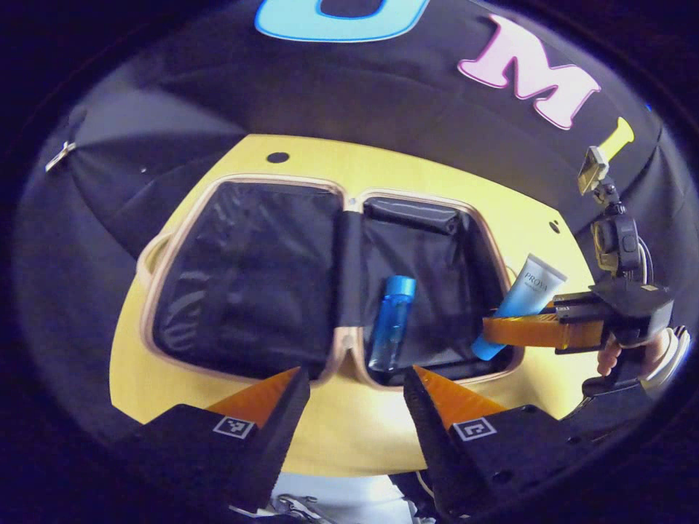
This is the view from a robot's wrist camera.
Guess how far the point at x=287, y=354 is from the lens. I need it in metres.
Depth: 0.23 metres.
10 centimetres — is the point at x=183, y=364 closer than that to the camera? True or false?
False.
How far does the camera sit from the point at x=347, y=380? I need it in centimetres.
Close to 23 centimetres.
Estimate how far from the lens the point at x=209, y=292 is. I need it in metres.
0.25 metres.
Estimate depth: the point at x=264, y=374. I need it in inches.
8 inches, roughly.
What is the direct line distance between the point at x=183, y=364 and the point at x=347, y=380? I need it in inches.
Close to 7 inches.
